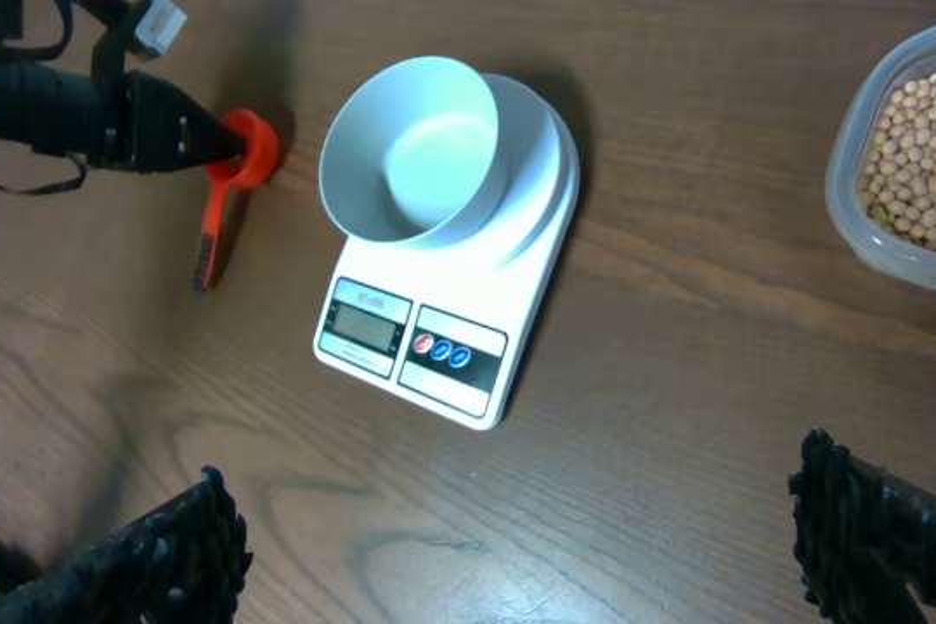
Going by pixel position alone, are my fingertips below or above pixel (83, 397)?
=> Below
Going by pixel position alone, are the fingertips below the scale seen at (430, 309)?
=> Yes
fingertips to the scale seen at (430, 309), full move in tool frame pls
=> 4.7 cm left, 8.1 cm down, 26.1 cm forward
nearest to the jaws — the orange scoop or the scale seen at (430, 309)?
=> The scale
